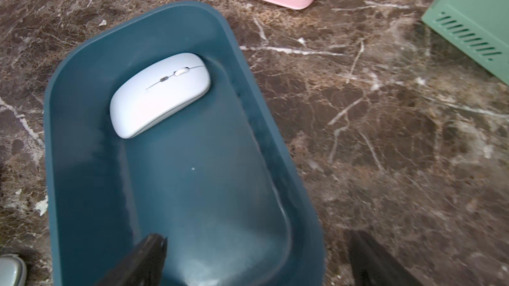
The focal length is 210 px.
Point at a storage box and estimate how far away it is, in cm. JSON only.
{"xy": [52, 163], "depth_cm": 16.0}
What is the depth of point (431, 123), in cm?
19.9
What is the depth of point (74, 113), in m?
0.19
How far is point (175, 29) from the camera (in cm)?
21.0
